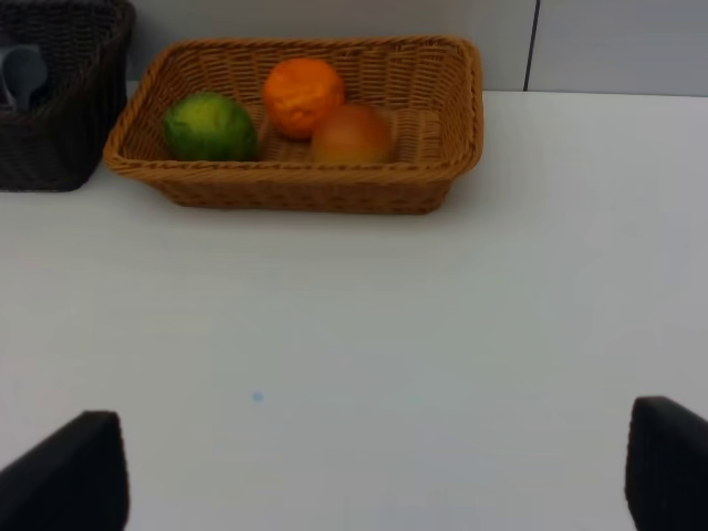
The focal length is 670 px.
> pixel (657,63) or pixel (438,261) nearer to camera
pixel (438,261)
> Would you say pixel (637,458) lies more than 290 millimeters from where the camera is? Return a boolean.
false
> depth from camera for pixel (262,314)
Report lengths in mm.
approx. 498 millimeters
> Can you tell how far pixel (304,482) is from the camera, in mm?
approx. 405 millimeters
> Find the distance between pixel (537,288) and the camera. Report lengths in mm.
approx. 504 millimeters
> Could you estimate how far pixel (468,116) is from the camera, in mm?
approx. 542 millimeters
